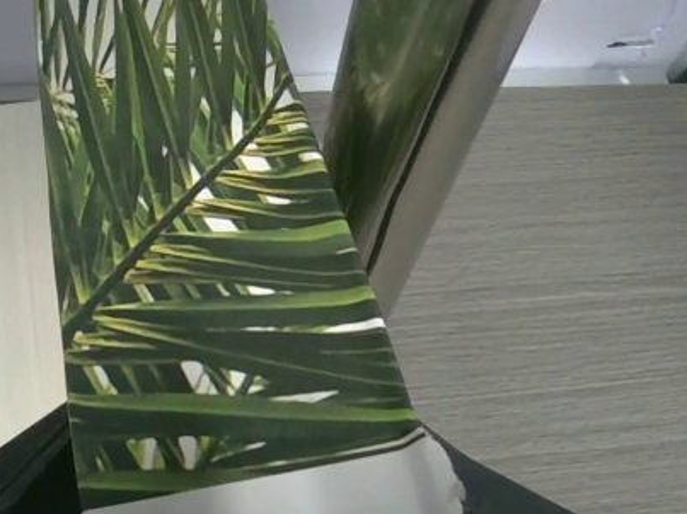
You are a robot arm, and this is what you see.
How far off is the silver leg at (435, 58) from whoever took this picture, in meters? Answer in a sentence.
Seen from the camera, the silver leg at (435, 58) lies at a depth of 0.094 m.

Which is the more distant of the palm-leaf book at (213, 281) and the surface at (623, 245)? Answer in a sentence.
When the palm-leaf book at (213, 281) and the surface at (623, 245) are compared by camera distance, the farther is the surface at (623, 245).

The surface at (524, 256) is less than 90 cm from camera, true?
Yes

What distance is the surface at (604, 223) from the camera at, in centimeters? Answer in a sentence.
In this image, the depth of the surface at (604, 223) is roughly 42.8 cm.

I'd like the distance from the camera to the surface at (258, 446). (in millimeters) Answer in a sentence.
Measured from the camera, the surface at (258, 446) is 80 mm away.

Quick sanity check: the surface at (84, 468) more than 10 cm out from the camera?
No

